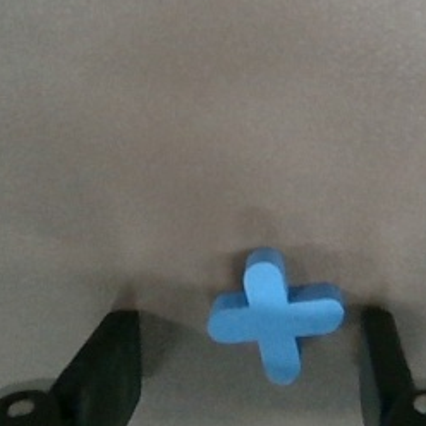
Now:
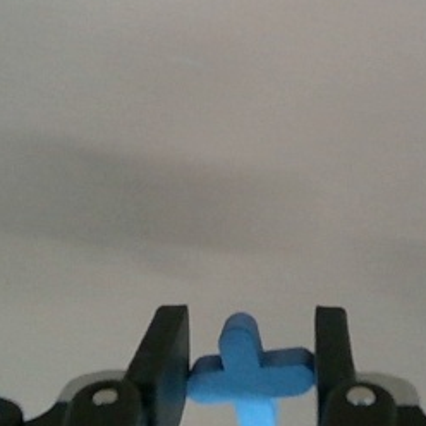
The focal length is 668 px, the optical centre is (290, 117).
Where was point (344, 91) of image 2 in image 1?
out of view
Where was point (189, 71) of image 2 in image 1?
out of view
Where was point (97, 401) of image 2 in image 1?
on the gripper
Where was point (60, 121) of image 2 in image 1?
out of view
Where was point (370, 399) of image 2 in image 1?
on the gripper
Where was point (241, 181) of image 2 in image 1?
out of view
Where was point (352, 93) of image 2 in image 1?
out of view
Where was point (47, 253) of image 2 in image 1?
out of view
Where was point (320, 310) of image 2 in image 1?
on the gripper
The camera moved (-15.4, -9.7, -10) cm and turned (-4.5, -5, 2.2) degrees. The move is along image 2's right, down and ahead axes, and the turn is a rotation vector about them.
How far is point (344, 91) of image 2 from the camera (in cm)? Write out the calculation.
Same point in image 1: out of view, so can't triangulate
Estimated depth ≈ 21.8 cm
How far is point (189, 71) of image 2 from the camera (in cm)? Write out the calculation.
Same point in image 1: out of view, so can't triangulate
Estimated depth ≈ 21.8 cm
